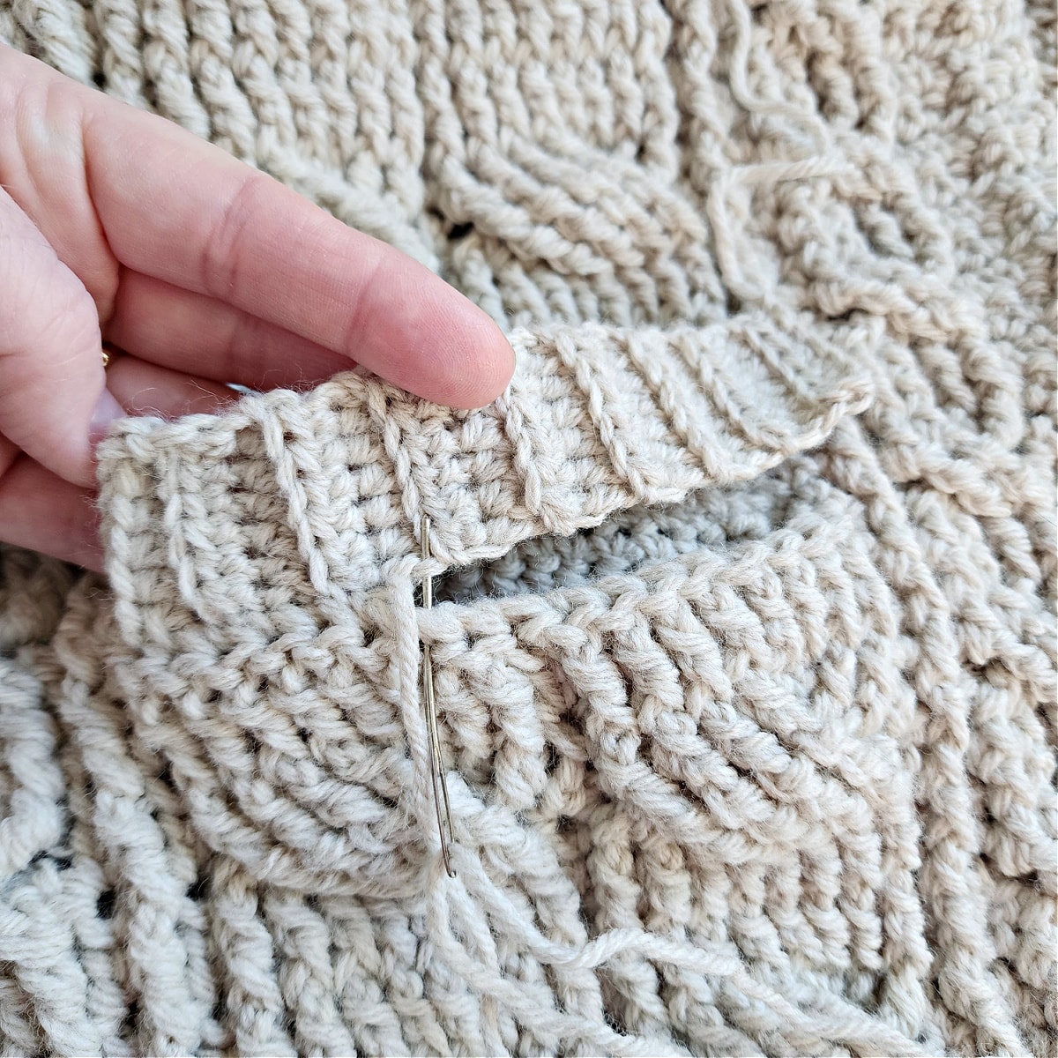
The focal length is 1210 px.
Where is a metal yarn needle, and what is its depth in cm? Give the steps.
Position in the image: (432, 718)
Endpoints: (422, 518), (450, 877)
Size in pixels = sqrt((450 - 422)^2 + (877 - 518)^2) = 360 px
Actual size: about 6.0 cm
Depth = focal length * actual size / size in pixels = 1210 * 6.0 / 360 = 20.2 cm
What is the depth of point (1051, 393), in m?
0.234
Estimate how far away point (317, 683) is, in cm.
20.6
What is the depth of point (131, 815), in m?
0.216
